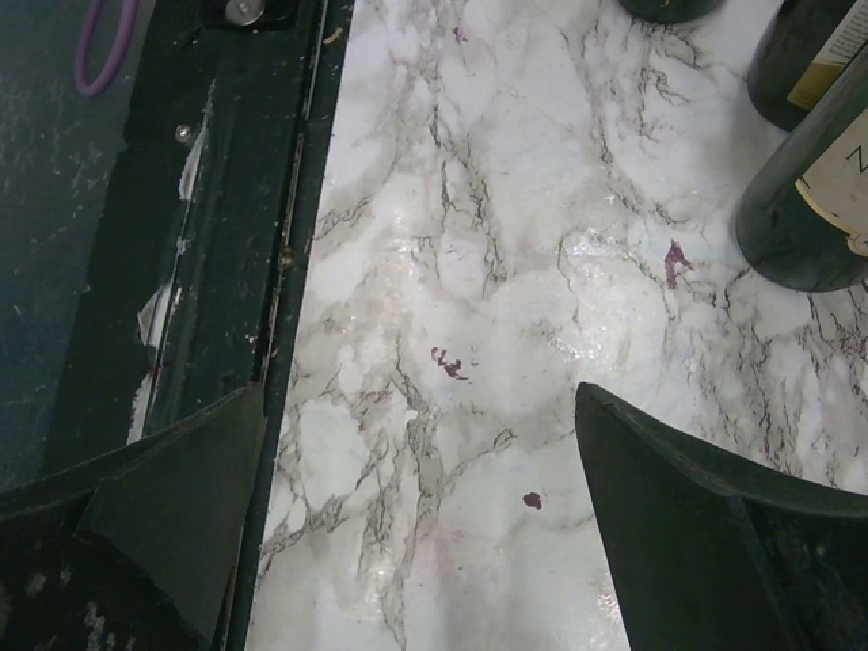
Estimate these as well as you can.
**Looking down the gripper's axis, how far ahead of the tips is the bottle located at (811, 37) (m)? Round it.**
Roughly 0.18 meters.

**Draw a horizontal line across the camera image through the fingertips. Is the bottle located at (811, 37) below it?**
No.

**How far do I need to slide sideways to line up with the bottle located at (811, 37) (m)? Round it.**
0.18 meters right, more or less.

